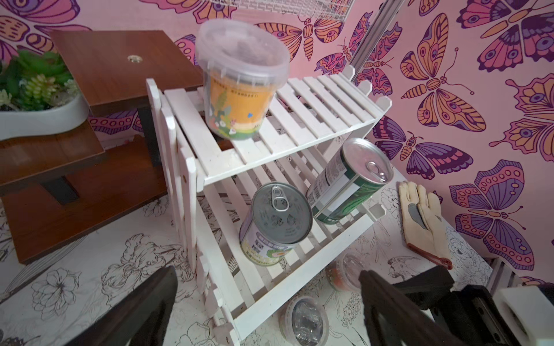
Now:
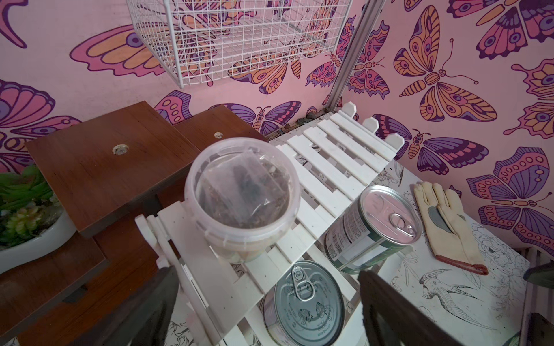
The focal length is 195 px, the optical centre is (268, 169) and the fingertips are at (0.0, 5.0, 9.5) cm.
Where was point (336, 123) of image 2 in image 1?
[334, 81]
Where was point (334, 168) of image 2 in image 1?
[325, 108]
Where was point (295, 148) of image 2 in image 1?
[294, 87]
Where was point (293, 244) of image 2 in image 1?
[277, 141]
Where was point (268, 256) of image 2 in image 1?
[254, 143]
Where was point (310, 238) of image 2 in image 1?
[292, 144]
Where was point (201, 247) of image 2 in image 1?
[197, 120]
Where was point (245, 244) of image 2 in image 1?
[239, 81]
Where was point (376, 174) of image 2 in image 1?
[361, 124]
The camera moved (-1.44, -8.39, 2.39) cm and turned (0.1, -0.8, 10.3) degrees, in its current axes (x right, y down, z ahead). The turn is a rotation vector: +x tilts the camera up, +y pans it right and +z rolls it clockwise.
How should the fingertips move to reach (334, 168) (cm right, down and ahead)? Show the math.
In image 1: (325, 108)
Lens distortion: small
Without the rotation = (325, 108) rotated by (-0.1, 0.8, -10.3) degrees = (316, 99)
Parallax in y = 99 - 168 = -69 px
Pixels from centre = 99 - 169 = -70 px
Depth = (focal length · move down - pixels from centre · move ahead) / parallax = (195 · (-8.39) - (-70) · 2.39) / (-69) = (-1636.05 - (-167.3)) / (-69) = -1468.75 / (-69) = 21.3 cm
Right of the camera = (x - centre x) · depth / focal length = (334 - 268) · 21.3 / 195 = 7.2 cm
Down from the camera = (y - centre y) · depth / focal length = (168 - 169) · 21.3 / 195 = -0.1 cm
From the fingertips = (right, down, depth) - fingertips = (7.2, -0.1, 21.3) - (0.0, 5.0, 9.5) = (7.2, -5.1, 11.8) cm
Between the fingers? no
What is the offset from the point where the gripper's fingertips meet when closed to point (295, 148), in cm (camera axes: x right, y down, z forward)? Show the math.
In image 1: (294, 87)
Lens distortion: small
Without the rotation = (294, 87) rotated by (-0.1, 0.8, -10.3) degrees = (282, 84)
Parallax in y = 84 - 148 = -64 px
Pixels from centre = 84 - 169 = -85 px
Depth = (focal length · move down - pixels from centre · move ahead) / parallax = (195 · (-8.39) - (-85) · 2.39) / (-64) = (-1636.05 - (-203.15)) / (-64) = -1432.9 / (-64) = 22.4 cm
Right of the camera = (x - centre x) · depth / focal length = (295 - 268) · 22.4 / 195 = 3.1 cm
Down from the camera = (y - centre y) · depth / focal length = (148 - 169) · 22.4 / 195 = -2.4 cm
From the fingertips = (right, down, depth) - fingertips = (3.1, -2.4, 22.4) - (0.0, 5.0, 9.5) = (3.1, -7.4, 12.9) cm
Between the fingers? no
